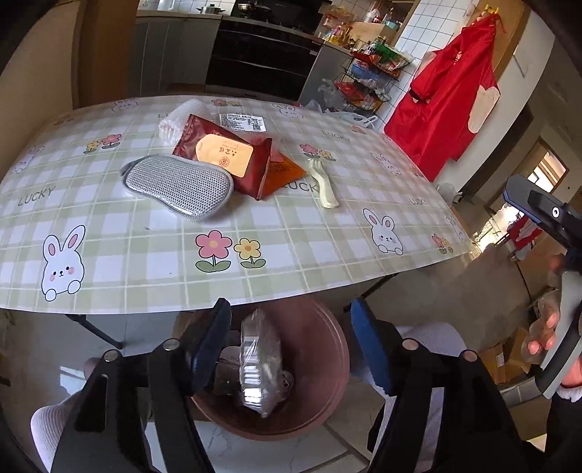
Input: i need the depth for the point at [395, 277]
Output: Roughly 104.8 cm from the viewpoint.
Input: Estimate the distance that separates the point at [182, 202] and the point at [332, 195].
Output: That's roughly 22.7 cm.
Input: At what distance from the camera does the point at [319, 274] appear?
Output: 26.5 cm from the camera.
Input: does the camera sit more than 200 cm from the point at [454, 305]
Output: Nope.
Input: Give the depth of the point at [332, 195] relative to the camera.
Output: Maybe 35.2 cm.
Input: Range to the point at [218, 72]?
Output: I'd say 149.9 cm.
